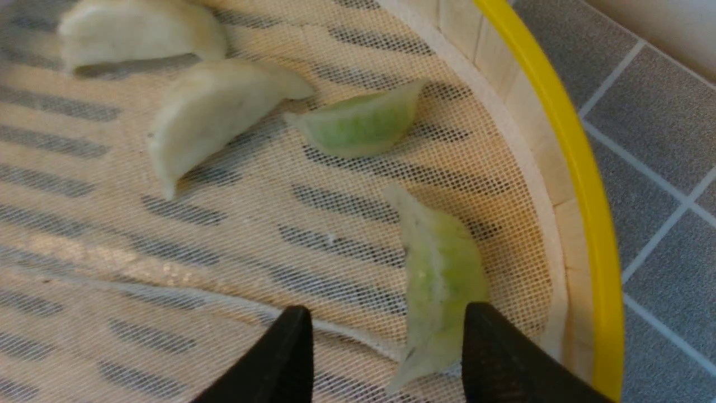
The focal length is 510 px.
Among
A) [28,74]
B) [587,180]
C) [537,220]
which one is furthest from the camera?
[28,74]

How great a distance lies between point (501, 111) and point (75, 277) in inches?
6.09

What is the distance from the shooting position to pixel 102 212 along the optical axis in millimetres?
179

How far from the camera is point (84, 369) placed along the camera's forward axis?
17.3 cm

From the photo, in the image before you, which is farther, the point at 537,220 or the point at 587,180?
the point at 537,220

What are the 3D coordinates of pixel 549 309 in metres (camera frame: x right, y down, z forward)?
(0.054, 0.030, 0.152)

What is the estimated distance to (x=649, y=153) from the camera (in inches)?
7.10

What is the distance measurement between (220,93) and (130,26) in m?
0.044

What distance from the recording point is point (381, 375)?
15.5cm

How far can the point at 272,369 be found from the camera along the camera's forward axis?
0.281 feet

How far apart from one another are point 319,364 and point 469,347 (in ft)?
0.213

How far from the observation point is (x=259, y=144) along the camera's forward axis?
173 mm

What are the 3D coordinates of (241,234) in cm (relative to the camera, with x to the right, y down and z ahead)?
(-4.3, 0.8, 17.0)

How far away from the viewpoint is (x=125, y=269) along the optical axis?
175 mm

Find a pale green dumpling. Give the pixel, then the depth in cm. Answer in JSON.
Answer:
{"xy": [442, 285], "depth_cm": 14.5}

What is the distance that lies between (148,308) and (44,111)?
8.4 centimetres

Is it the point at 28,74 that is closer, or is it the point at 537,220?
the point at 537,220

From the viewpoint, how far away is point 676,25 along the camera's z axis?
18.5cm
